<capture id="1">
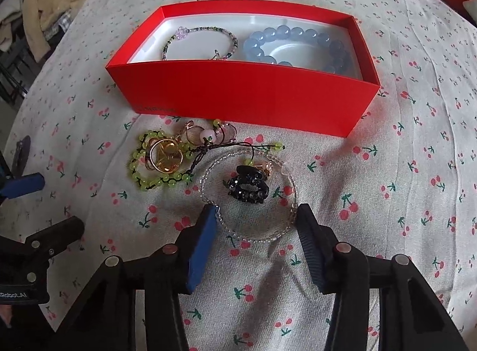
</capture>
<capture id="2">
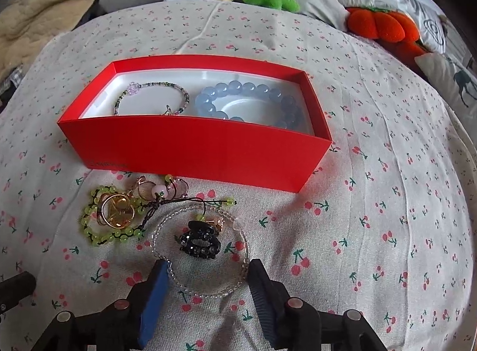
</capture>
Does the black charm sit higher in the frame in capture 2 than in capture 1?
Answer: no
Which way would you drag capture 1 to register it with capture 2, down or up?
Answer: down
